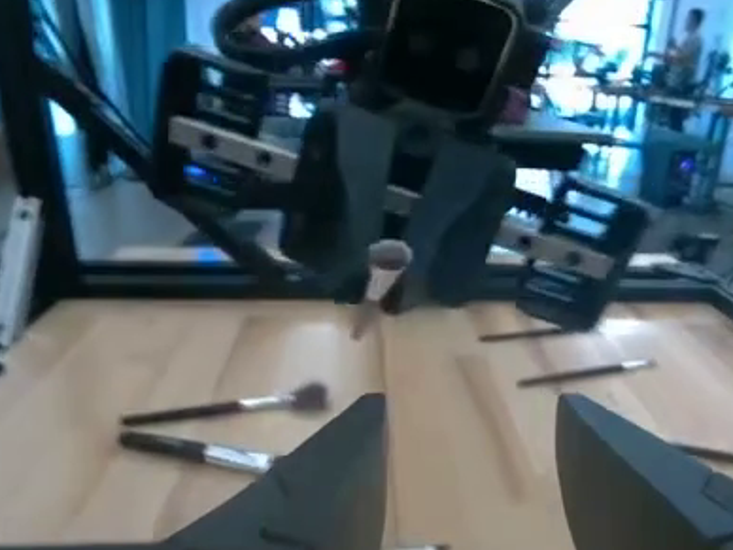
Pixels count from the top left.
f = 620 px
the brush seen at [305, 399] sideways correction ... 4.0 in left.
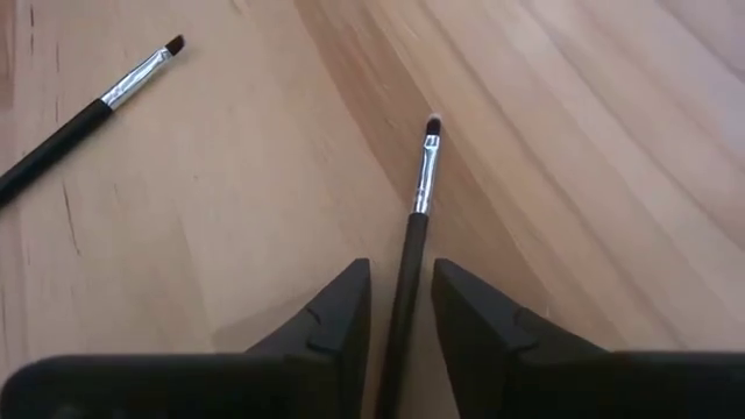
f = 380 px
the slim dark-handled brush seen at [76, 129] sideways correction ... 3.8 in left.
